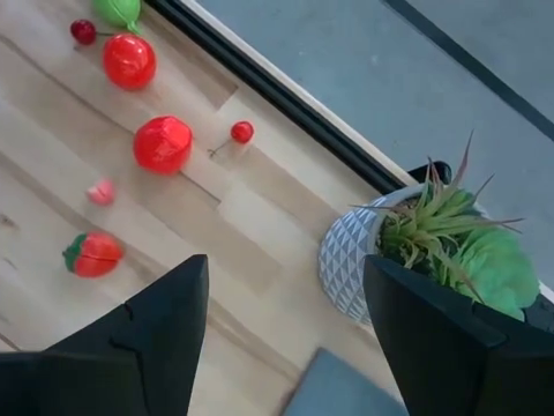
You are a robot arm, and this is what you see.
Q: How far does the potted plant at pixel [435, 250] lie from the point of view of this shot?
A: 0.270 metres
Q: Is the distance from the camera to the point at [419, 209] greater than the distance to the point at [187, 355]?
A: yes
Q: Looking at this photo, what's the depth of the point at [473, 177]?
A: 1.508 metres
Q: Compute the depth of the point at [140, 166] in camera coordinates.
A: 0.392 metres
